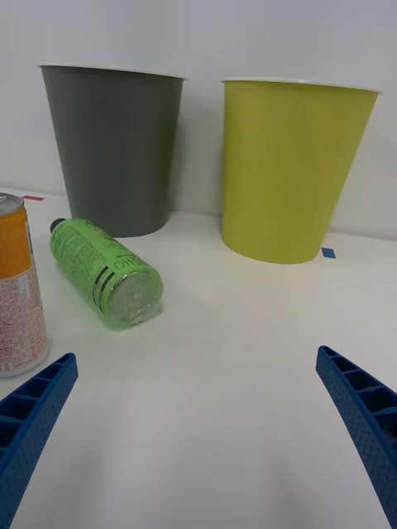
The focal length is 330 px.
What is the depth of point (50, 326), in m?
0.31
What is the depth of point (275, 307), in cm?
37.1
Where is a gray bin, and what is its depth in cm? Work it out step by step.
Location: (116, 145)
Endpoints: (57, 147), (171, 158)
Apparent size = sqrt((171 - 57)^2 + (158 - 147)^2) = 115 px
Actual size: about 16.6 cm
Depth = focal length * actual size / apparent size = 330 * 16.6 / 115 = 47.6 cm
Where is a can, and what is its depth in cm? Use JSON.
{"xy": [24, 339], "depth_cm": 24.1}
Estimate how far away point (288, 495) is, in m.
0.19
